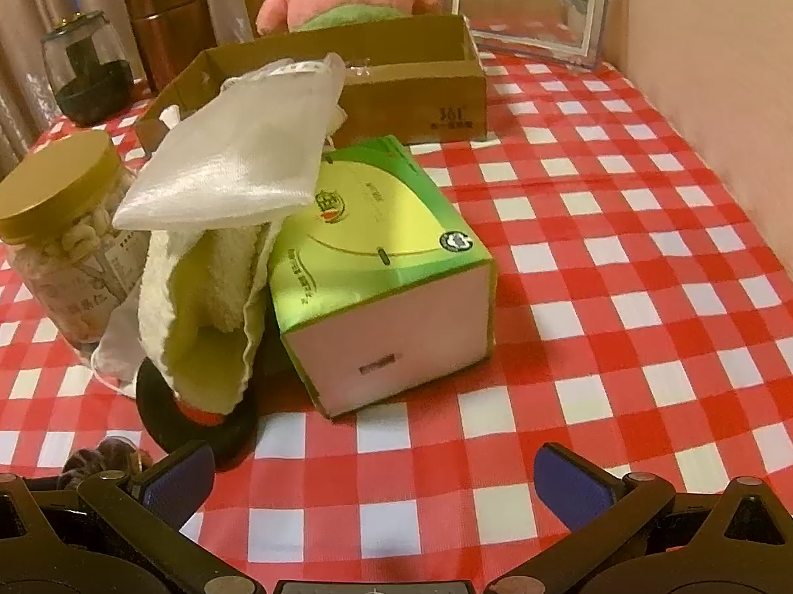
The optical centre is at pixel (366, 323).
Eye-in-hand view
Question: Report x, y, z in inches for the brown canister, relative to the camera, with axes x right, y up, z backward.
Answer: (-10.3, 15.5, -20.1)

